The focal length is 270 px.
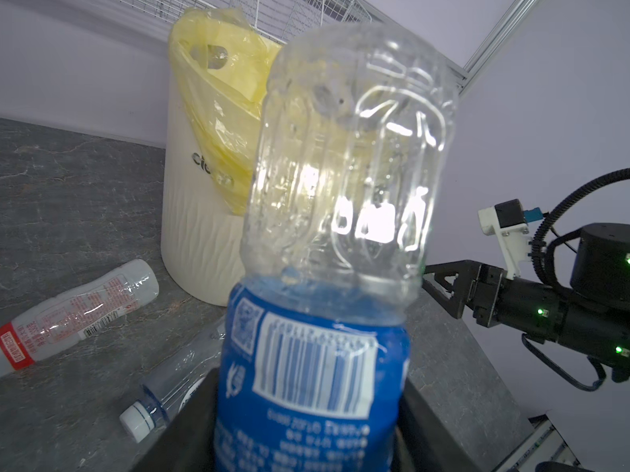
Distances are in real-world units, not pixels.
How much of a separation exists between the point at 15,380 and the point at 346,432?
38.5 centimetres

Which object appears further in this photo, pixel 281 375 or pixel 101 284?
pixel 101 284

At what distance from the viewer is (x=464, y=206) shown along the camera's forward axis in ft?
2.556

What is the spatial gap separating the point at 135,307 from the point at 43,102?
44.0 centimetres

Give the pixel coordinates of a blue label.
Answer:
(314, 430)

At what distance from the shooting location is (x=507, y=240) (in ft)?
1.148

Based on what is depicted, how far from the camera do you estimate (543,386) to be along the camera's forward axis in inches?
25.46

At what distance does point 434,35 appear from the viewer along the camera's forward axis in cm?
66.0

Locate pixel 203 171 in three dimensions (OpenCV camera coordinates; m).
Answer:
(-0.110, -0.059, 0.256)

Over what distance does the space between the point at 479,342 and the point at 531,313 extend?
48.2 cm

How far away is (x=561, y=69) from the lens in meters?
0.625

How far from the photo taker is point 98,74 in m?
0.466

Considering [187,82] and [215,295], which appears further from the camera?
[215,295]

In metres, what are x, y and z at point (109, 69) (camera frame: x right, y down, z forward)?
(-0.380, -0.288, 0.468)

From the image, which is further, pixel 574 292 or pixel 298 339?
pixel 574 292

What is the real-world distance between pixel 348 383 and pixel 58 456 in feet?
1.168

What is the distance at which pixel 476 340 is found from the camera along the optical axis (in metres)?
0.705

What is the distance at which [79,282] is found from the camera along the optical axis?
0.341 m
